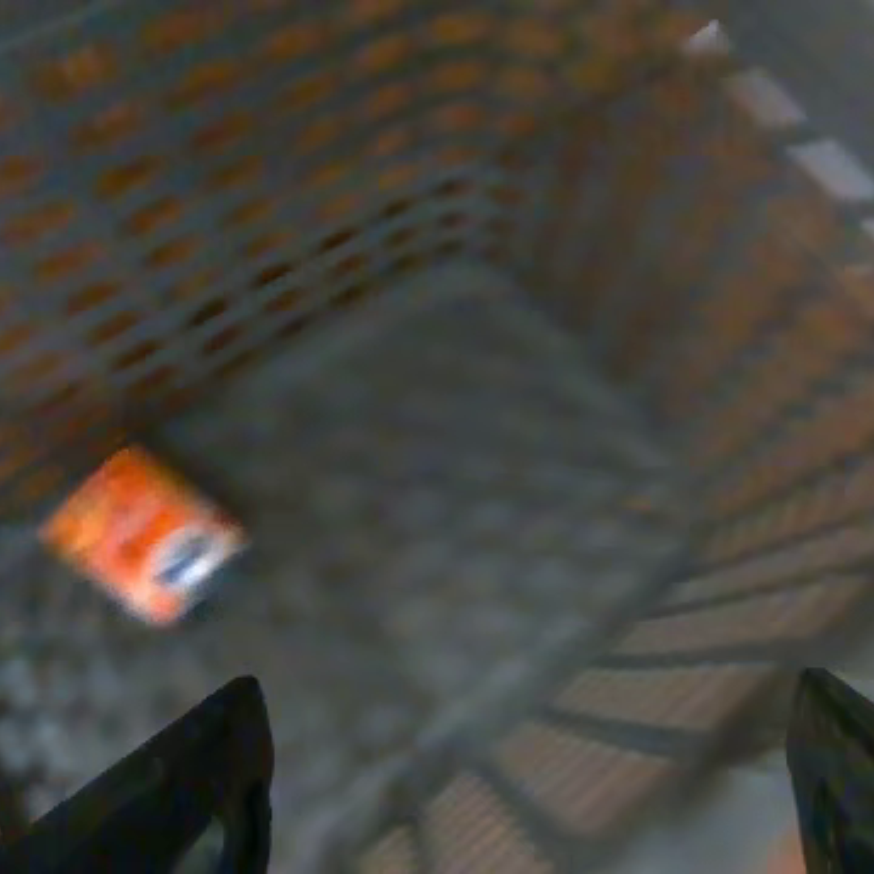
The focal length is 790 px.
After the wrist spins the camera 360 degrees about its viewing axis, where does the orange packet at pixel column 137, row 530 appear, left or right?
left

Is the statement 'the orange packet at pixel column 137, row 530 is to the right of the gripper, as the camera sees it' false or true?
false

